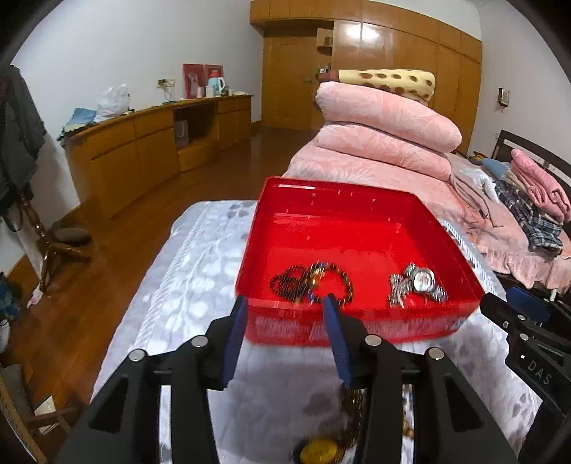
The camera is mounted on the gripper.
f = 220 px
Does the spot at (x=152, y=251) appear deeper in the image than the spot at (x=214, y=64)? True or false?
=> False.
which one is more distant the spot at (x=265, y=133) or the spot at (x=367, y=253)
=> The spot at (x=265, y=133).
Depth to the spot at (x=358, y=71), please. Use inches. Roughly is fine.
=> 27 inches.
